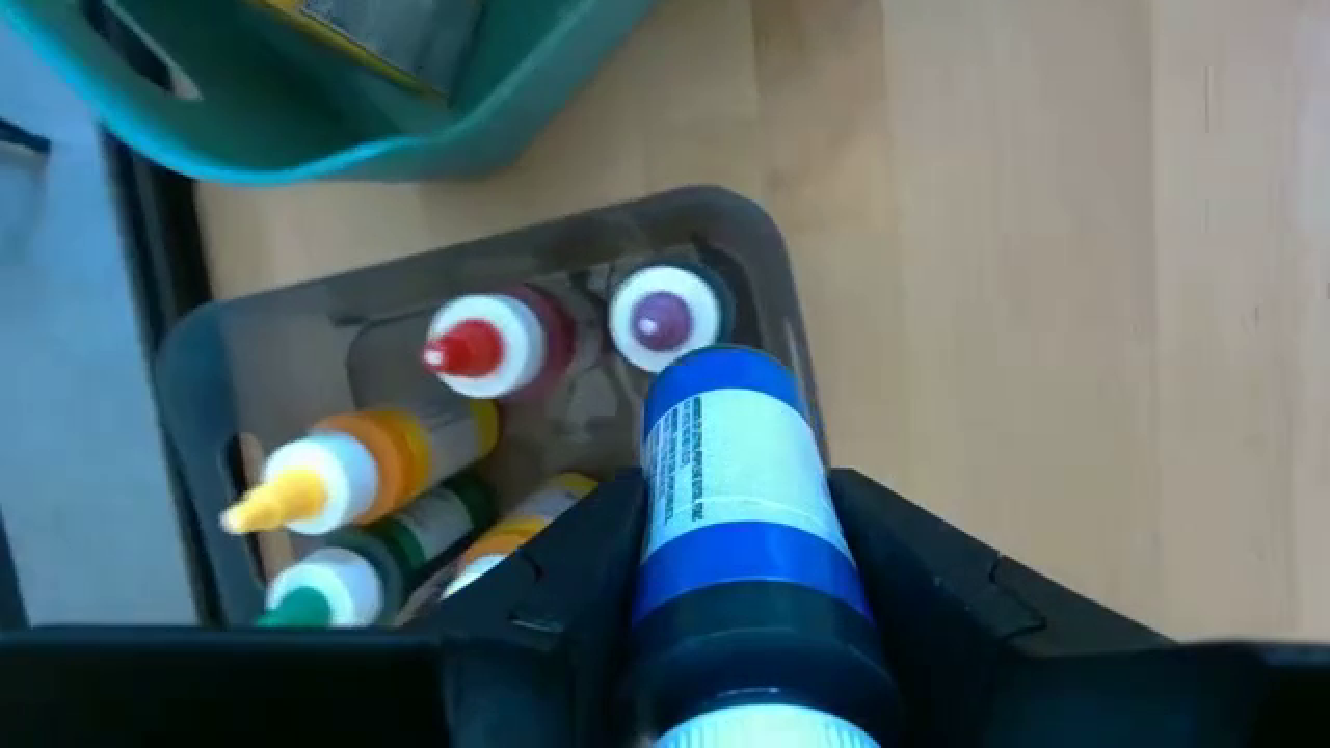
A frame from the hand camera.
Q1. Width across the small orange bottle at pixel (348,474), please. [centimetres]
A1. about 3.3 cm

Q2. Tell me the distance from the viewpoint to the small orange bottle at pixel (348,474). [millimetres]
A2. about 188 mm

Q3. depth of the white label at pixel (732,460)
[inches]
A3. about 3.7 in

